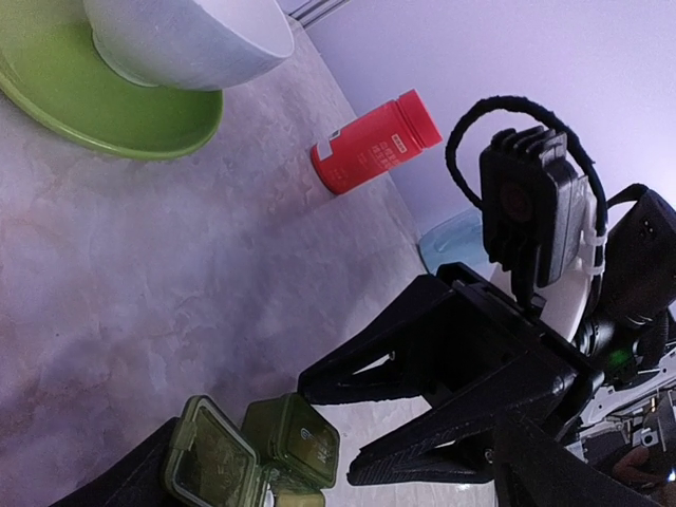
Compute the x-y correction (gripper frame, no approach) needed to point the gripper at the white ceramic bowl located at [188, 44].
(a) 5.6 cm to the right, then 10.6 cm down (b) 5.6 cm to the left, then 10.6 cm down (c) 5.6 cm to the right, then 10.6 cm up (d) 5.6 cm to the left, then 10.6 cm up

(d)

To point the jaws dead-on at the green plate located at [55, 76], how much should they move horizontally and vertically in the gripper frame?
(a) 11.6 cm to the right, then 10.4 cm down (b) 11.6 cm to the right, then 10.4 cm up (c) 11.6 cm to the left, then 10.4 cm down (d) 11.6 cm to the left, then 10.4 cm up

(d)

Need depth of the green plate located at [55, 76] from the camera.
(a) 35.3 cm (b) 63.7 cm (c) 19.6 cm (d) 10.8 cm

(d)

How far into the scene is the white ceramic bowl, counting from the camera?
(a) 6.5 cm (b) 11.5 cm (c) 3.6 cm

(b)

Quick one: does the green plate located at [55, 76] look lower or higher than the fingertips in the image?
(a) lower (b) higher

(b)

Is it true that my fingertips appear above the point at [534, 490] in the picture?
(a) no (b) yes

(b)

